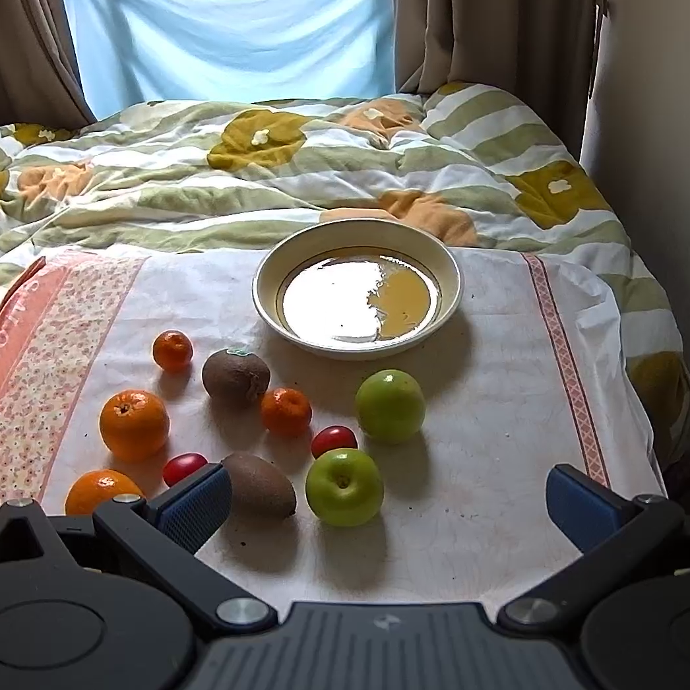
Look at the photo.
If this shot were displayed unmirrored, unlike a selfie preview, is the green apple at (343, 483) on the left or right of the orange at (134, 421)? Right.
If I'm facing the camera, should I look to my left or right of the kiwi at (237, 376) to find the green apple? Left.
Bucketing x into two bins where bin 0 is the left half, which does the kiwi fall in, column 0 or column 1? Column 0.
